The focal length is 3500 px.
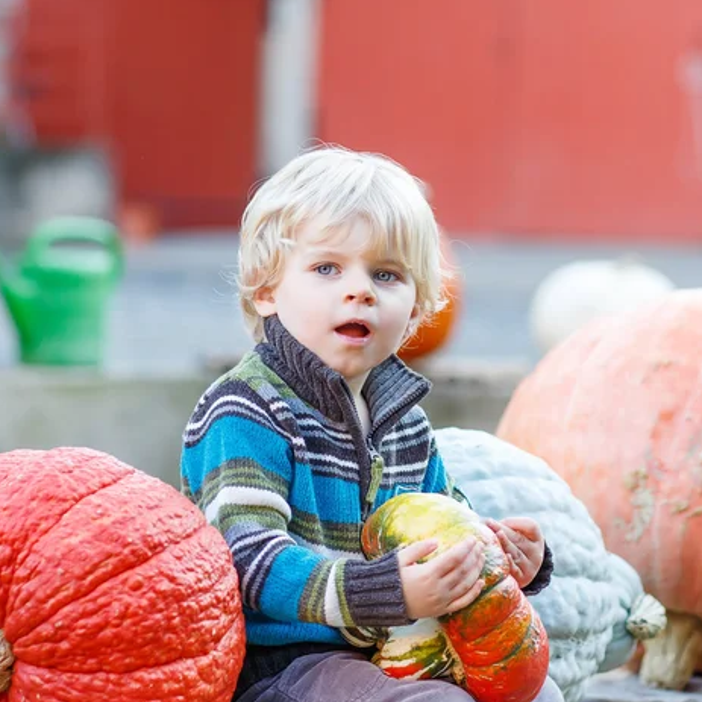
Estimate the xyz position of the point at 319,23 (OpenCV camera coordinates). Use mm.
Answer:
(-217, -2237, 23905)

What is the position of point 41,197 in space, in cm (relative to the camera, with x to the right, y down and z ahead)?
(-193, -96, 2186)

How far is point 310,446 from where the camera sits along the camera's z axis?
15.5ft

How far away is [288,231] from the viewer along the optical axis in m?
4.79

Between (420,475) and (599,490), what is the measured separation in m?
1.19

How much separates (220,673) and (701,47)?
17.0 metres

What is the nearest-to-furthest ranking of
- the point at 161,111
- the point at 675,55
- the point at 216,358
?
the point at 216,358
the point at 675,55
the point at 161,111

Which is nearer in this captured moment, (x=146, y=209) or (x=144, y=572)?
(x=144, y=572)

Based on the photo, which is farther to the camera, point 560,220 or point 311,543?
point 560,220

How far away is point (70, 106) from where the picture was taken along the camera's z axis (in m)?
24.3

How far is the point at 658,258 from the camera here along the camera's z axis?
1937 cm

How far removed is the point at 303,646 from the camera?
478 cm

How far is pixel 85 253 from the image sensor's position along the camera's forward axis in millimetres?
12511

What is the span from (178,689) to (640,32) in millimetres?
17338

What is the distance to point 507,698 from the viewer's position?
4.54 meters

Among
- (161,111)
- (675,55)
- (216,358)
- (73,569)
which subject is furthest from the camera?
(161,111)

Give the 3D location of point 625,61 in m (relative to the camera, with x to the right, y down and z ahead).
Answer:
(1.69, -1.79, 21.59)

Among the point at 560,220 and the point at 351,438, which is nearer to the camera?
the point at 351,438

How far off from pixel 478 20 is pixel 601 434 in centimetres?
1641

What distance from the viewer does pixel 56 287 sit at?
11.2 metres

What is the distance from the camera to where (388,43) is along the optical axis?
2312 centimetres

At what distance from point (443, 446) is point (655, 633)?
0.46 m

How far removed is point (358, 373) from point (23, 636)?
2.63 ft
